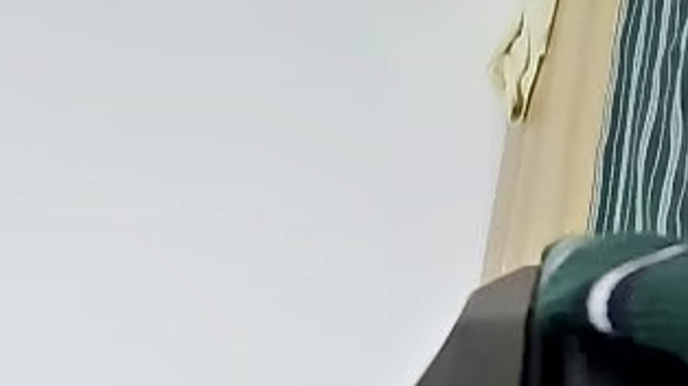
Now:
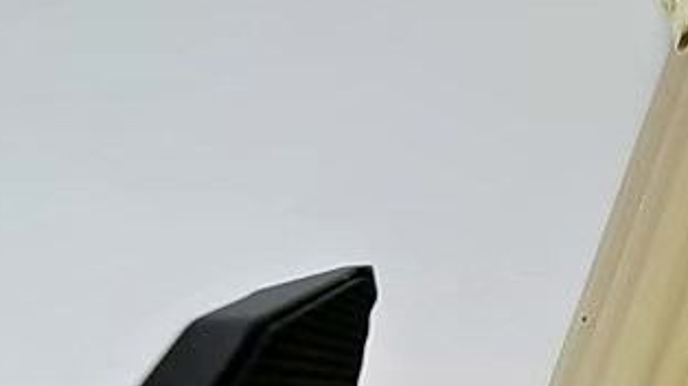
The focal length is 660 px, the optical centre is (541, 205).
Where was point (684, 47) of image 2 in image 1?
[517, 117]
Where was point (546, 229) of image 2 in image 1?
[417, 313]
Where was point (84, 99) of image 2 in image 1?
out of view
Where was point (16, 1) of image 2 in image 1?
out of view
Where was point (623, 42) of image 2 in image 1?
[462, 121]
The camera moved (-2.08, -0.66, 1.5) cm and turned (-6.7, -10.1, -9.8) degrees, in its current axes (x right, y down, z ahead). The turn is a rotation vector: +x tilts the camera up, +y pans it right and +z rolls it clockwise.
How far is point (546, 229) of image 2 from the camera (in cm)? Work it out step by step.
Same point in image 1: (417, 313)
Lens distortion: small
With the camera's turn undone = (417, 313) rotated by (6.7, 10.1, 9.8) degrees = (526, 222)
Parallax in x = 526 - 546 = -20 px
Pixels from centre = 526 - 541 = -15 px
Depth = (focal length × move right - pixels from centre × move ahead) / parallax = (660 × (-2.08) - (-15) × 1.5) / (-20) = (-1372.8 - (-22.5)) / (-20) = -1350.3 / (-20) = 67.5 cm
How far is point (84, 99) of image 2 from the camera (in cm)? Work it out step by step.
Same point in image 1: out of view, so can't triangulate
Depth ≈ 60.6 cm
